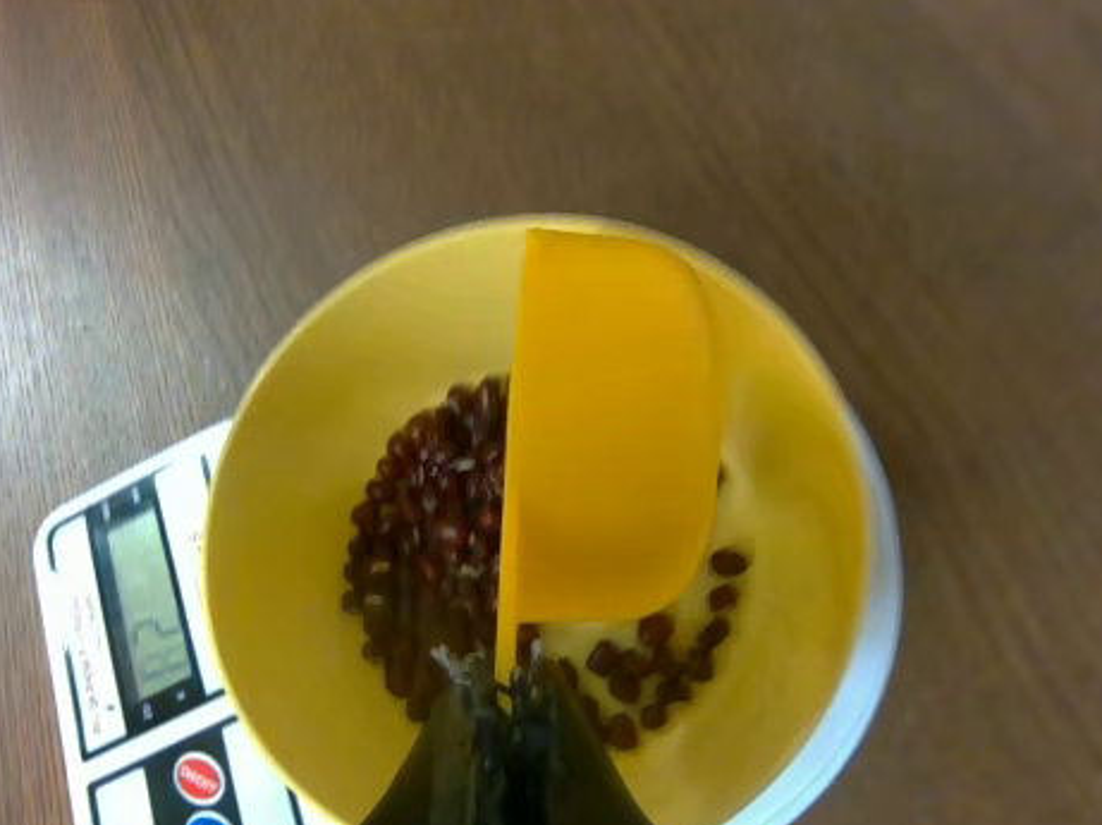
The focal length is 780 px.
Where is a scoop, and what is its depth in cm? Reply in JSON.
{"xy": [613, 371], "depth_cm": 11.0}
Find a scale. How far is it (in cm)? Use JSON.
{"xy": [173, 778], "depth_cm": 19.3}
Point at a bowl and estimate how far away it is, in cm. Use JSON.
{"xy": [407, 331], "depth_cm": 17.0}
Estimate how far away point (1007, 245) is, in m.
0.23
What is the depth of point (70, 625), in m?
0.21
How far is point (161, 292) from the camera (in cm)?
27.3
